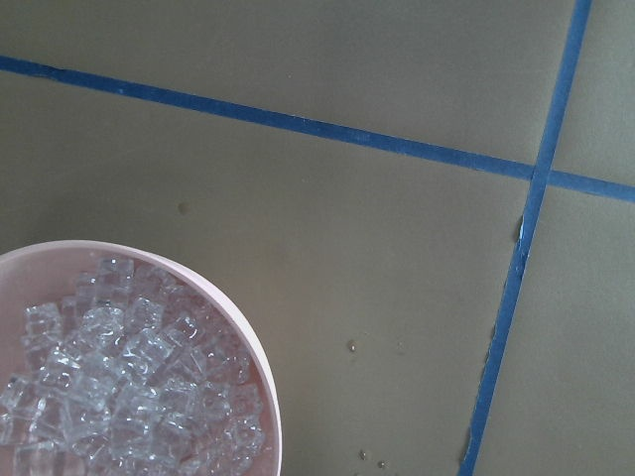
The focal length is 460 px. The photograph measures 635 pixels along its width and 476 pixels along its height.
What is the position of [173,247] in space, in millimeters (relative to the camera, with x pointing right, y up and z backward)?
(-102, -8, -323)

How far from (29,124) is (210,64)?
136 mm

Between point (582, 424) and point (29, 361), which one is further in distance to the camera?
point (582, 424)

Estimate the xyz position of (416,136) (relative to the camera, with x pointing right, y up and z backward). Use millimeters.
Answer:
(66, 68, -310)

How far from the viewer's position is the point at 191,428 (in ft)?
0.926

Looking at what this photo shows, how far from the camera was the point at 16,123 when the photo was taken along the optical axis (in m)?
0.322

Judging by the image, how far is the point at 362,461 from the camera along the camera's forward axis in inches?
12.85

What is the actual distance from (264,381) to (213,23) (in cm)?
23.6

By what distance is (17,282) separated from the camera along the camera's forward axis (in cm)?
26.4

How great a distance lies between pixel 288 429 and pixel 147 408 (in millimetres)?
101

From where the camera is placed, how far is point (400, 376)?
32.1cm

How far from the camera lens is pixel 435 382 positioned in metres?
0.320

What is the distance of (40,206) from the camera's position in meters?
0.325

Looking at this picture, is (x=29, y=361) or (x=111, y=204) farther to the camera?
(x=111, y=204)

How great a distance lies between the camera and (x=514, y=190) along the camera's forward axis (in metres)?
0.309

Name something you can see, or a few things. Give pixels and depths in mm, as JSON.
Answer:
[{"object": "ice", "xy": [130, 388], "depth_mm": 279}]

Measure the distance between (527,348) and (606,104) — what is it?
0.564 feet
